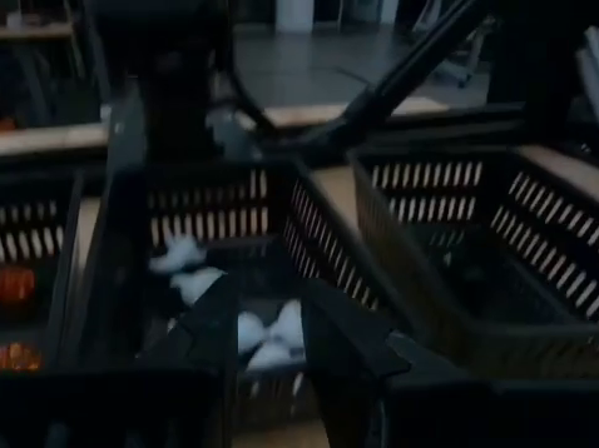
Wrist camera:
Relative to my fingertips, how far to the side is the black tray at (514, 260)?

About 14.7 centimetres to the right.

What forward advance puts the fingertips level with the black tray at (514, 260)?

That'd be 12.3 centimetres.

